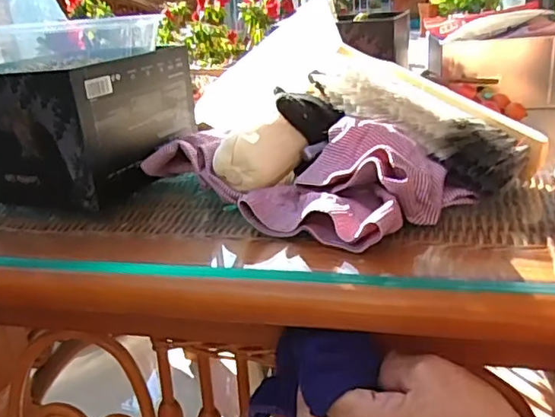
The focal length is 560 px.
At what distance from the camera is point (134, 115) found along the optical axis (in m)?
0.450

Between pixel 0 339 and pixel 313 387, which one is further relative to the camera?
pixel 0 339

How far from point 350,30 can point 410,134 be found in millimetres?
258

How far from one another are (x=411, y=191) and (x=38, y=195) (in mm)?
294

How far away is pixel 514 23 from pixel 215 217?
1.476 feet

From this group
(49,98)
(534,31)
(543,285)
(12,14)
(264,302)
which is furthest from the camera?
(12,14)

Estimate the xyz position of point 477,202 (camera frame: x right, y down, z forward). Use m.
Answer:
(0.141, -0.004, 0.402)

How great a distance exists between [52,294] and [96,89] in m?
0.152

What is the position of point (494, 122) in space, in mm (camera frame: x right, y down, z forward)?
(170, -68, 442)

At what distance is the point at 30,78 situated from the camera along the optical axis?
1.305ft

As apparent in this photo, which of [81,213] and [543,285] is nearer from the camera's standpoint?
[543,285]

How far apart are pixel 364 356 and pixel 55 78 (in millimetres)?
283

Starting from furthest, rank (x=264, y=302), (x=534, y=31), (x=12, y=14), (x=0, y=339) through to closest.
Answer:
(x=12, y=14) → (x=534, y=31) → (x=0, y=339) → (x=264, y=302)

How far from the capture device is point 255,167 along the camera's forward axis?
1.343 feet

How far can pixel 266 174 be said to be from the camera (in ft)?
1.351

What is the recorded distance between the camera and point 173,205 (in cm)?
45.7

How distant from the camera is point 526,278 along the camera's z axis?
1.015ft

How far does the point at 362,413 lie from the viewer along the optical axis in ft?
1.003

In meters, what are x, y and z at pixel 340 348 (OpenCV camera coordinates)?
(0.037, 0.083, 0.336)

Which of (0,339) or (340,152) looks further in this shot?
(0,339)

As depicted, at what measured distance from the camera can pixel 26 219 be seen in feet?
1.440

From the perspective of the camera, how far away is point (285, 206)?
1.301ft

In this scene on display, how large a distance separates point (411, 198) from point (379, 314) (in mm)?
89
